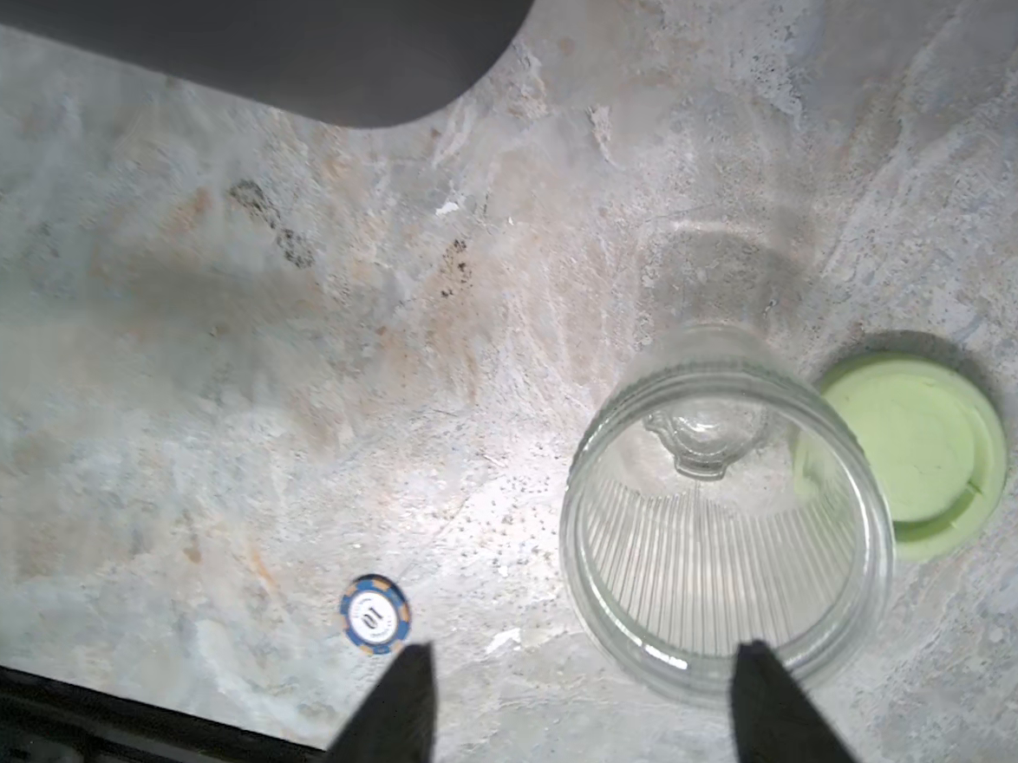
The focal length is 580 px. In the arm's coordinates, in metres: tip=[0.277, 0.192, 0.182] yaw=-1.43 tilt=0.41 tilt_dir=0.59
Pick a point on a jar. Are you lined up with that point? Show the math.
Jar: at (727, 531)
Where the gripper would land: (648, 418)
Gap right in the image ~ 0.036 m
Gap up in the image ~ -0.045 m
Image right, in the arm's axes = (cos(yaw), sin(yaw)) = (cos(-1.43), sin(-1.43)) = (0.140, -0.990)
Image up, in the arm's axes = (-sin(yaw), cos(yaw)) = (0.990, 0.140)
Move = gap right * image right + gap up * image up = 0.036 * (0.140, -0.990) + (-0.045) * (0.990, 0.140) = (-0.040, -0.042) m
New position = tip + move = (0.277, 0.192) + (-0.040, -0.042) = (0.237, 0.150) m
Distance to move = sqrt((-0.040)**2 + (-0.042)**2) = 0.058 m
Lined up (within 0.02 m)? 0.058 >= 0.02, so no
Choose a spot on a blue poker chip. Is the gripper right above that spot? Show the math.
Blue poker chip: at (377, 613)
Where the gripper would land: (648, 418)
Gap right in the image ~ -0.140 m
Gap up in the image ~ -0.104 m
Image right, in the arm's axes = (cos(yaw), sin(yaw)) = (cos(-1.43), sin(-1.43)) = (0.140, -0.990)
Image up, in the arm's axes = (-sin(yaw), cos(yaw)) = (0.990, 0.140)
Move = gap right * image right + gap up * image up = -0.140 * (0.140, -0.990) + (-0.104) * (0.990, 0.140) = (-0.123, 0.124) m
New position = tip + move = (0.277, 0.192) + (-0.123, 0.124) = (0.154, 0.316) m
Distance to move = sqrt((-0.123)**2 + 0.124**2) = 0.175 m
Lined up (within 0.02 m)? 0.175 >= 0.02, so no
